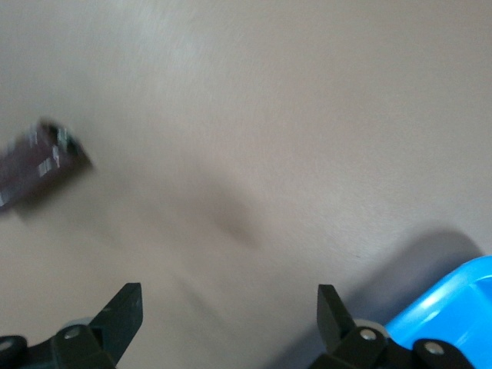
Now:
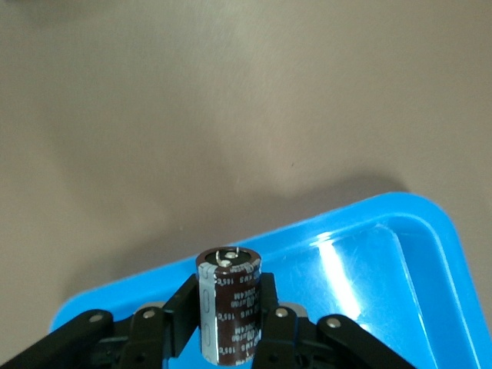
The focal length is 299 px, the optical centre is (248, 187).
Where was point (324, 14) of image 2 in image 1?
[336, 113]
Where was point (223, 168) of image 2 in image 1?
[296, 285]
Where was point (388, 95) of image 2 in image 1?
[419, 164]
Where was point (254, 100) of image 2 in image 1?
[301, 216]
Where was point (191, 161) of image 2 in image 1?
[265, 291]
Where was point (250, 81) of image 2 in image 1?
[291, 200]
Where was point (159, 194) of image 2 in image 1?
[248, 330]
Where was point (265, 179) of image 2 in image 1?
[337, 279]
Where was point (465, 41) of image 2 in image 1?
[469, 90]
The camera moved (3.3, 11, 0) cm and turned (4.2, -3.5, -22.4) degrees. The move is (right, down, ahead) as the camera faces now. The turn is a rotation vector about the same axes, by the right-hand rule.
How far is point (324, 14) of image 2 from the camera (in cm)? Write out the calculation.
Match in image 1: (336, 113)
Lens distortion: small
Corrected for the turn = (336, 113) rotated by (-4.2, 3.5, 22.4) degrees = (372, 177)
Parallax in y = 177 - 14 = 163 px
Pixels from centre = 177 - 187 = -10 px
Depth = (focal length * move down - pixels from centre * move ahead) / parallax = (299 * 11 - (-10) * 0) / 163 = (3289 - 0) / 163 = 3289 / 163 = 20.2 cm
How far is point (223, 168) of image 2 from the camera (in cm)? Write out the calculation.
Match in image 1: (296, 285)
Lens distortion: small
Corrected for the turn = (296, 285) rotated by (-4.2, 3.5, 22.4) degrees = (269, 325)
Parallax in y = 325 - 168 = 157 px
Pixels from centre = 325 - 187 = 138 px
Depth = (focal length * move down - pixels from centre * move ahead) / parallax = (299 * 11 - 138 * 0) / 157 = (3289 - 0) / 157 = 3289 / 157 = 20.9 cm
